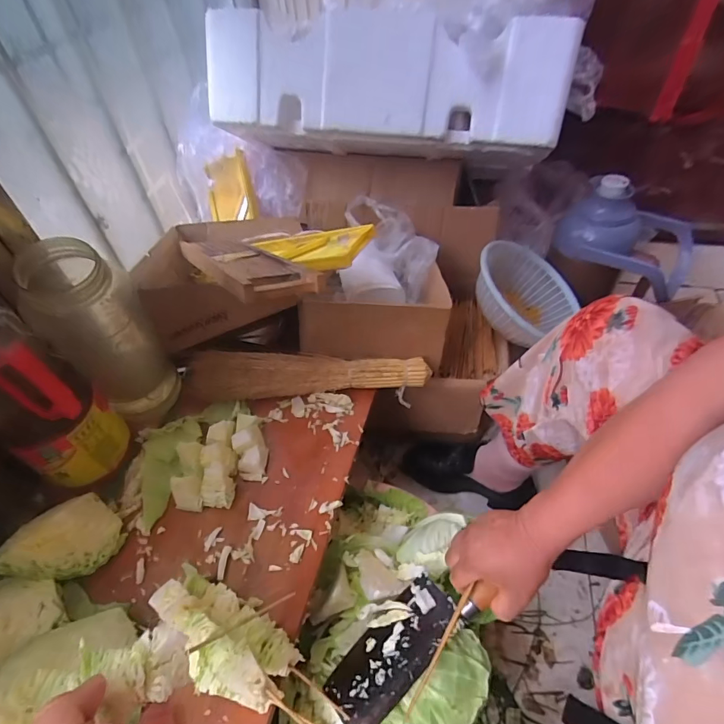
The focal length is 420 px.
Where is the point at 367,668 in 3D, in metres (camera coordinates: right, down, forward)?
(0.006, 0.347, 0.440)

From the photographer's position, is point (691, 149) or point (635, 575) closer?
point (635, 575)

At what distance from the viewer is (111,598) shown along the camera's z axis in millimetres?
463

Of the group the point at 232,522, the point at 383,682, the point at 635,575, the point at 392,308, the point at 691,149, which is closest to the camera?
the point at 635,575

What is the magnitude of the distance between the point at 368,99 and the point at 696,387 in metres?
0.684

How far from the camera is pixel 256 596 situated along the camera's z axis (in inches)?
17.92

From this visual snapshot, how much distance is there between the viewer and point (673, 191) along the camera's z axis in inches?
51.54

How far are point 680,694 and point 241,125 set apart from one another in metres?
0.901

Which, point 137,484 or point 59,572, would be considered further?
point 137,484

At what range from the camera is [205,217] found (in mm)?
941

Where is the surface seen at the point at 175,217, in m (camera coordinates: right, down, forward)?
(-0.367, -0.276, 0.874)

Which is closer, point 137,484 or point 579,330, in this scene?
point 579,330

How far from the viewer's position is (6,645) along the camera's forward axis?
1.254 ft

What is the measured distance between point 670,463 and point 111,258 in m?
0.816

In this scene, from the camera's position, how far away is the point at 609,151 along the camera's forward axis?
122.1cm

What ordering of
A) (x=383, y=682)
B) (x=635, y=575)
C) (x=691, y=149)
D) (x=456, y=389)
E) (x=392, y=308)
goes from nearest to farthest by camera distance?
(x=635, y=575), (x=383, y=682), (x=392, y=308), (x=456, y=389), (x=691, y=149)

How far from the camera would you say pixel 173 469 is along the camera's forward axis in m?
0.558

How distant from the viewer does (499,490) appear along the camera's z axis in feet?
2.448

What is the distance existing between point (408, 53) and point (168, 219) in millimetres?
513

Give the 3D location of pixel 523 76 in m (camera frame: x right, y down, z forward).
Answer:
(0.255, -0.441, 0.711)

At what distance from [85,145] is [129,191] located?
0.099 meters

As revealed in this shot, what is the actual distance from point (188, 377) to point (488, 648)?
627 mm

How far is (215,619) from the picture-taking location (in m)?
0.416
